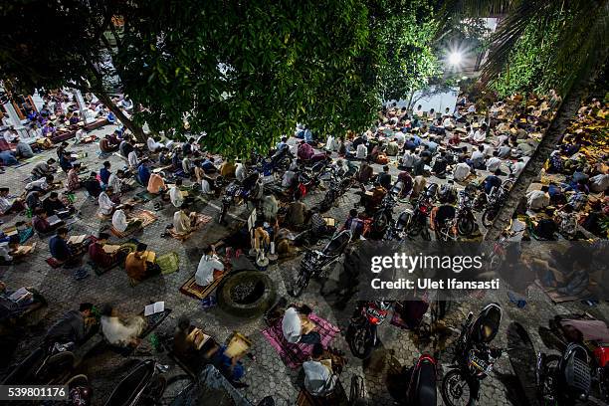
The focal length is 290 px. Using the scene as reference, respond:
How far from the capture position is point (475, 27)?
73.6 ft

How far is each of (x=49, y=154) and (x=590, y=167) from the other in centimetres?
3121

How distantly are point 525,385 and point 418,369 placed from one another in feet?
9.59

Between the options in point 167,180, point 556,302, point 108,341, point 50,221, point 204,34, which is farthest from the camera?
point 167,180

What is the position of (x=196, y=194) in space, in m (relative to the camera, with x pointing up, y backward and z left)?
(0.40, -14.09, 5.16)

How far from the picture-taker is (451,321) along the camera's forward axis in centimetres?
827

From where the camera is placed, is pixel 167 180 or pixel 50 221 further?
pixel 167 180

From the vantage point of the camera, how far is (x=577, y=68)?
5.60 metres

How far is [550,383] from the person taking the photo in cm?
648

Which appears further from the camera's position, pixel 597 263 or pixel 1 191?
pixel 1 191

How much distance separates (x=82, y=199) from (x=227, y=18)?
39.7ft

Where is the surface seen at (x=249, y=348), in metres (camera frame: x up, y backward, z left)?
(-3.68, -7.44, 1.39)

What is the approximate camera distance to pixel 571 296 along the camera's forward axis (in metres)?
8.96

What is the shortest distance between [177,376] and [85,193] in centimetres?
1129

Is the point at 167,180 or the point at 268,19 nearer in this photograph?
the point at 268,19

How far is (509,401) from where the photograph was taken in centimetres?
652

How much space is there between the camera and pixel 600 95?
9.84 meters

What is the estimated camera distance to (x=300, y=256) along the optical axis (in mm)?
10547

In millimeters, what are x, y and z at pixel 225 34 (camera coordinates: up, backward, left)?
(3490, -6098, 1637)

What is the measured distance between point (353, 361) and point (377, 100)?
7513 millimetres

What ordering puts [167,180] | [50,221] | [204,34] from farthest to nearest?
[167,180], [50,221], [204,34]

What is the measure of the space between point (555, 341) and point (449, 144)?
1469 centimetres

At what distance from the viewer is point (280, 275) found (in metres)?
9.72
